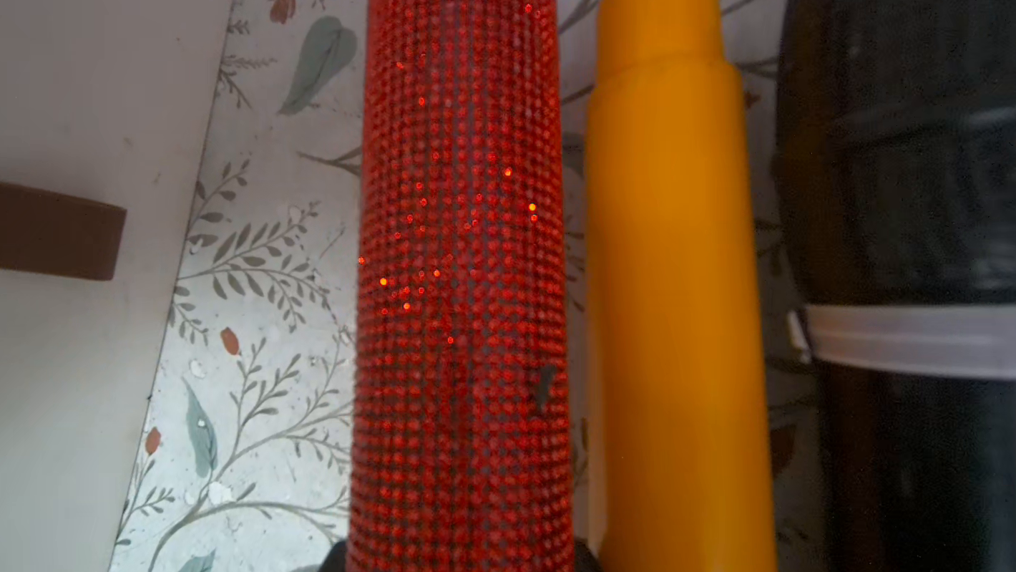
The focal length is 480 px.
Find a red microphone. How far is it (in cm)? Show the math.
Location: (457, 213)
Edges: (358, 307), (564, 307)
Span in the image = 564 - 358 = 206 px
Physical span ~ 3.4 cm
Depth = focal length * physical span / span in the image = 480 * 3.4 / 206 = 7.9 cm
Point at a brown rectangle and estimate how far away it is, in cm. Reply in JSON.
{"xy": [29, 225], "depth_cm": 12.6}
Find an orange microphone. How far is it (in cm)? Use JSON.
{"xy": [671, 325], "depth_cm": 8.7}
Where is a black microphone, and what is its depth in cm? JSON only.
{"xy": [966, 472], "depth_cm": 6.9}
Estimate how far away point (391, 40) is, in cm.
8.3
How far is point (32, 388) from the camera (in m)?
0.140
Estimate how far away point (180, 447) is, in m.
0.169
